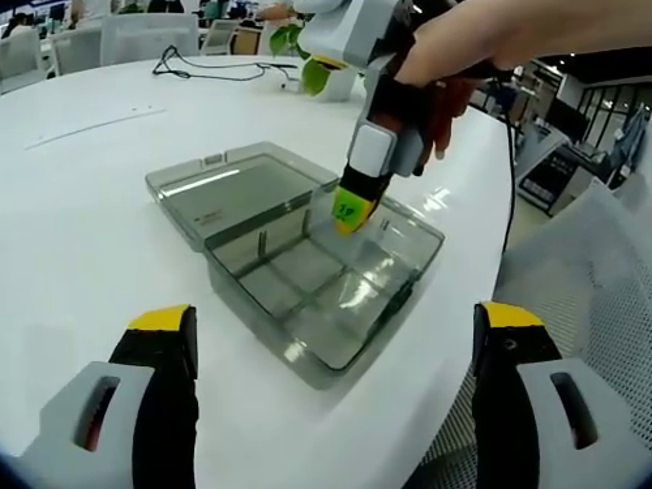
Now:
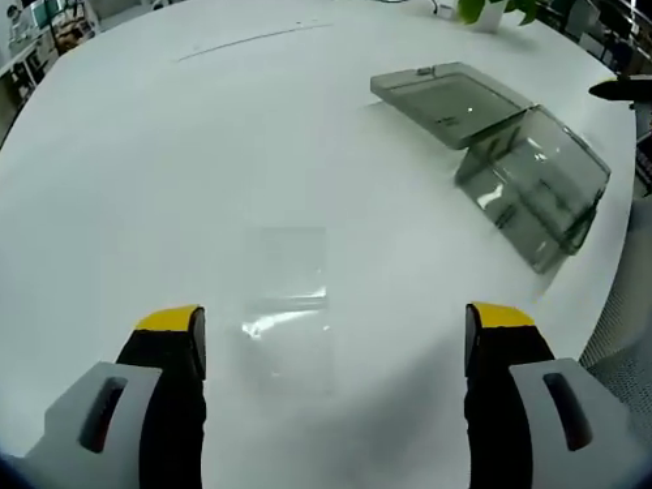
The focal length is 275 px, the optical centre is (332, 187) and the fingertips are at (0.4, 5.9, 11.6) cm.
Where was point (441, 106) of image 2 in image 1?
[212, 199]
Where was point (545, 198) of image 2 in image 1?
[343, 291]
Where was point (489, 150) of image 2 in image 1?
[260, 245]
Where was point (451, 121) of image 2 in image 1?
[213, 217]
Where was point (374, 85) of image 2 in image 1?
[148, 183]
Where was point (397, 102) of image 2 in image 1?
[163, 202]
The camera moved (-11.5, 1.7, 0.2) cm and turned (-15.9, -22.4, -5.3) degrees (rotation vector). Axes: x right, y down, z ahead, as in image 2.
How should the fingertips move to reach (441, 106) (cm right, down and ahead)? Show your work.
Match in image 1: (212, 199)
Lens distortion: too large to triangulate
Depth by eye ~ 24.0 cm
Right of the camera ~ 10.3 cm
Down from the camera ~ -7.7 cm
From the fingertips = (right, down, depth) - fingertips = (10.3, -7.7, 24.0) - (0.4, 5.9, 11.6) = (9.9, -13.6, 12.4) cm
Between the fingers? no
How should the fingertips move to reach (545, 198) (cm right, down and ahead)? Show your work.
Match in image 1: (343, 291)
Lens distortion: too large to triangulate
Depth by eye ~ 20.7 cm
Right of the camera ~ 20.5 cm
Down from the camera ~ 1.1 cm
From the fingertips = (right, down, depth) - fingertips = (20.5, 1.1, 20.7) - (0.4, 5.9, 11.6) = (20.1, -4.8, 9.1) cm
Between the fingers? no
